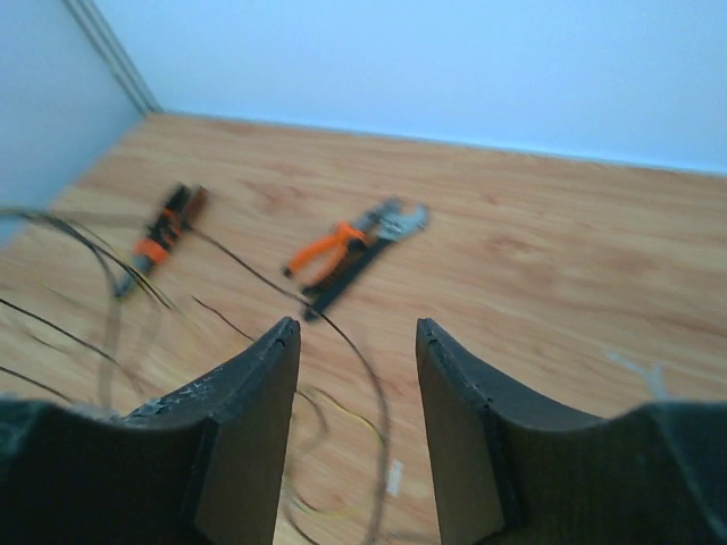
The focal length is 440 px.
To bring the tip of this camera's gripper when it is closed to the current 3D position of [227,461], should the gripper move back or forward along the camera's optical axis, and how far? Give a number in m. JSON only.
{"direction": "back", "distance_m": 0.081}

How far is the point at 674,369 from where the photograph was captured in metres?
0.353

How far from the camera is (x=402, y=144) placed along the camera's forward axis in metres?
0.615

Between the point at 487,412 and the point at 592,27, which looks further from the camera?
the point at 592,27

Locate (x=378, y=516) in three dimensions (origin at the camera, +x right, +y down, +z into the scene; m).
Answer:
(0.014, 0.190, 0.338)

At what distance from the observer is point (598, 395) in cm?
35.4

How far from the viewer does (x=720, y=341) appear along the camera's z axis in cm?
35.9

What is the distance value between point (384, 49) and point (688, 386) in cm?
48.4

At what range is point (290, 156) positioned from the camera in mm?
660

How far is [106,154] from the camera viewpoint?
0.800m

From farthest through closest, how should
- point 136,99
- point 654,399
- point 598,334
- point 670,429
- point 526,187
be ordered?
point 136,99 → point 526,187 → point 598,334 → point 654,399 → point 670,429

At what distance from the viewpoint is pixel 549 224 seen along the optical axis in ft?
1.550

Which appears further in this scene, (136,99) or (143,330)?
(136,99)

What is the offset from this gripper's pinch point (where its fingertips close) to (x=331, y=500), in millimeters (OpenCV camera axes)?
(-17, 166, 203)

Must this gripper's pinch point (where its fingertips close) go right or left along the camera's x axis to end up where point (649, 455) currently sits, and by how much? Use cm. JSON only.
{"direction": "right", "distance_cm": 3.0}

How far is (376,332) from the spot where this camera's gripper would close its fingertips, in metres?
0.294

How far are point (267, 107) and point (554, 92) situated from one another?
45.6cm

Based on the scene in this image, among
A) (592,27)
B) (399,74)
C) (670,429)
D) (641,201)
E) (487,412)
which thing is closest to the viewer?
(670,429)

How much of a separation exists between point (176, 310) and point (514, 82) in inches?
18.77

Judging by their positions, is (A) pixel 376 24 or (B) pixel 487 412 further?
(A) pixel 376 24

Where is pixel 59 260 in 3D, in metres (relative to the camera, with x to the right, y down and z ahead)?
(-0.436, -0.013, 0.634)

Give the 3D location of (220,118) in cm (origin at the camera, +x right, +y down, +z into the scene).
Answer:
(-24.8, -26.8, 78.2)

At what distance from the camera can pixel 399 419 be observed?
380mm

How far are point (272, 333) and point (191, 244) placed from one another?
505 millimetres

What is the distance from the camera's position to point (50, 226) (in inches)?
27.36

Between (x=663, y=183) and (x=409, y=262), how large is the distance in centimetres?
28.6

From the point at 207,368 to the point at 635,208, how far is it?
47.8cm
